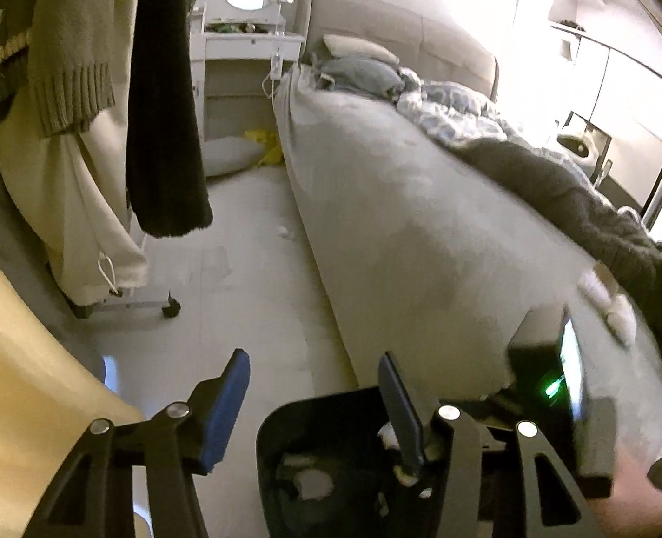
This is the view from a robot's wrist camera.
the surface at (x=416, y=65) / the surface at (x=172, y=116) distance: 167.7 cm
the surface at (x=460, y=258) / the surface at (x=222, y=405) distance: 30.6 cm
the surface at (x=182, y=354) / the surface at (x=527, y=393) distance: 63.8 cm
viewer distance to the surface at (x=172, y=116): 31.5 cm
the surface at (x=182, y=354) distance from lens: 55.7 cm
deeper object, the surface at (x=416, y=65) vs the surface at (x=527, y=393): The surface at (x=416, y=65)
